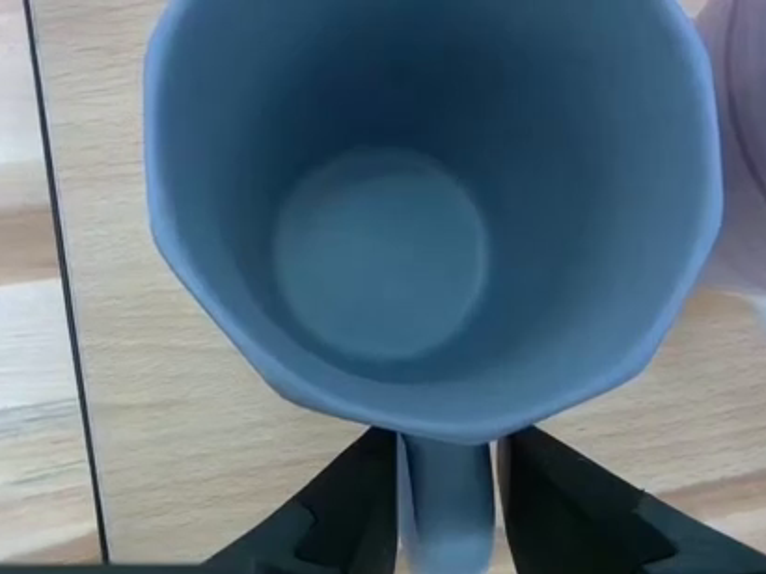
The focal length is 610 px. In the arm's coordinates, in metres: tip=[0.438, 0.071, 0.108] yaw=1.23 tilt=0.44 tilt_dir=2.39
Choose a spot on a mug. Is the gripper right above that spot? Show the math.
Mug: at (435, 202)
Spot straight below the gripper: (445, 446)
Offset right in the picture ≈ 0.007 m
Offset up in the picture ≈ 0.055 m
Picture right, in the arm's axes = (cos(yaw), sin(yaw)) = (cos(1.23), sin(1.23)) = (0.334, 0.942)
Picture up, in the arm's axes = (-sin(yaw), cos(yaw)) = (-0.942, 0.334)
Move = offset right × picture right + offset up × picture up = 0.007 × (0.334, 0.942) + 0.055 × (-0.942, 0.334) = (-0.049, 0.025) m
New position = tip + move = (0.438, 0.071) + (-0.049, 0.025) = (0.389, 0.096) m
Distance to move = √((-0.049)² + 0.025²) = 0.055 m
Lined up (within 0.02 m)? 0.055 ≥ 0.02, so no
